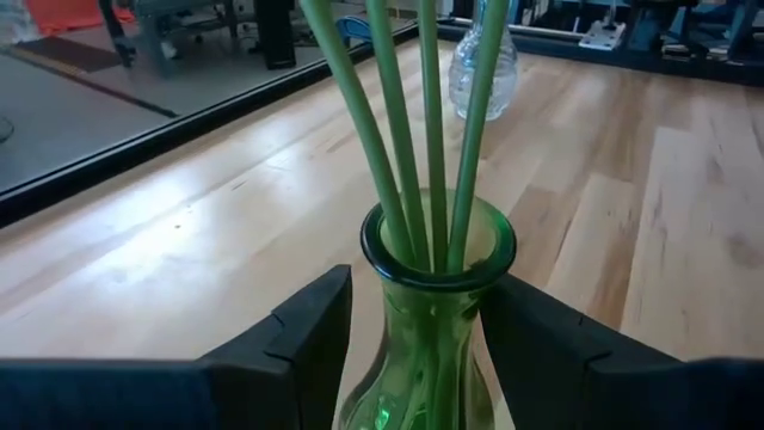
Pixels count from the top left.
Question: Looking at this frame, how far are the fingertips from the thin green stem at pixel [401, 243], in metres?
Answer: 0.023

